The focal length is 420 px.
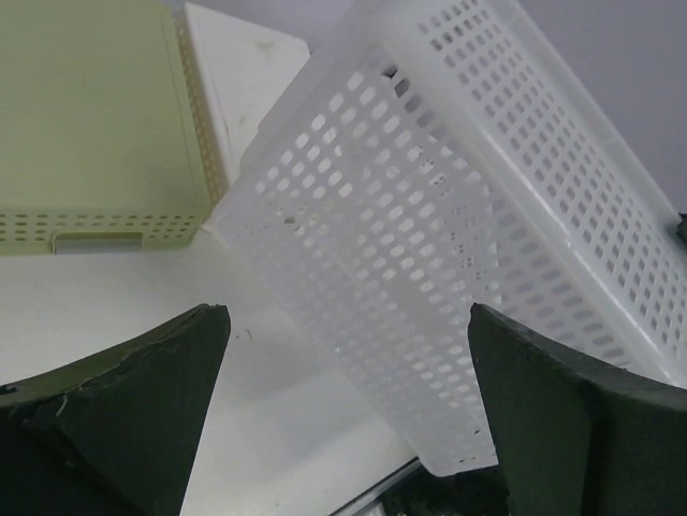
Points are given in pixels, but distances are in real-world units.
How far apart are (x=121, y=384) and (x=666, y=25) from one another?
0.814 metres

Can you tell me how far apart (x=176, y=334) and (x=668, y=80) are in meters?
0.769

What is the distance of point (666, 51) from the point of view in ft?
1.984

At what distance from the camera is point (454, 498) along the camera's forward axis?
542 millimetres

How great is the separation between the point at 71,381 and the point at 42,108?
0.399 m

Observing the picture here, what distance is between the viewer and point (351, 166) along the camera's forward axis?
8.98 inches

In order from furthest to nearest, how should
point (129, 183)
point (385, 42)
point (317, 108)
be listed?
point (129, 183), point (317, 108), point (385, 42)

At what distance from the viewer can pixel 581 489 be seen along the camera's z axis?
0.076m

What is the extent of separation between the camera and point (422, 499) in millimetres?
571

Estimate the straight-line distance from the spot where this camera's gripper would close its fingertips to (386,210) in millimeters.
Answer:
98

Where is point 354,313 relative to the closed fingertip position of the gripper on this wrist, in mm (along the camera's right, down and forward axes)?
(7, 15, 123)

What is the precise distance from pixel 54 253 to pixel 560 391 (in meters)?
0.463

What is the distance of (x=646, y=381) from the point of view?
3.10 inches

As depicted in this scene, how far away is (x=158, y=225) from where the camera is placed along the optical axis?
0.439 meters

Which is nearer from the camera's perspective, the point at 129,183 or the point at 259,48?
the point at 129,183

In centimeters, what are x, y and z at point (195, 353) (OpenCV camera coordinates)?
(-4.4, 2.7, 12.4)

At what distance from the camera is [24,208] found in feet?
1.122

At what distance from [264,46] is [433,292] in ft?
1.592

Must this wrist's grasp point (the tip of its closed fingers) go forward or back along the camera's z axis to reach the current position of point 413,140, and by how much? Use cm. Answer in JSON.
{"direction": "forward", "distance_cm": 5.8}

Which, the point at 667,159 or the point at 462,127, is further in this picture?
the point at 667,159

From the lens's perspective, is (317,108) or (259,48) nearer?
(317,108)

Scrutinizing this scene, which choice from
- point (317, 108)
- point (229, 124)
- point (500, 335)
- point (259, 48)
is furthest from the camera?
point (259, 48)

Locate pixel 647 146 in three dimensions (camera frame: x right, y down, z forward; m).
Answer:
(0.462, -0.175, 0.632)

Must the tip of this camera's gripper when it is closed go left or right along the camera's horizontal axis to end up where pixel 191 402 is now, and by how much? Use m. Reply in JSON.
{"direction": "left", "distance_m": 0.044}

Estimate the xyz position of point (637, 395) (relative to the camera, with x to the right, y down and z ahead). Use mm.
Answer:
(49, 22, 69)

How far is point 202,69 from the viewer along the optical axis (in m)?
0.497

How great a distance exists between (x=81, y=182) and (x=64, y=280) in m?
0.105
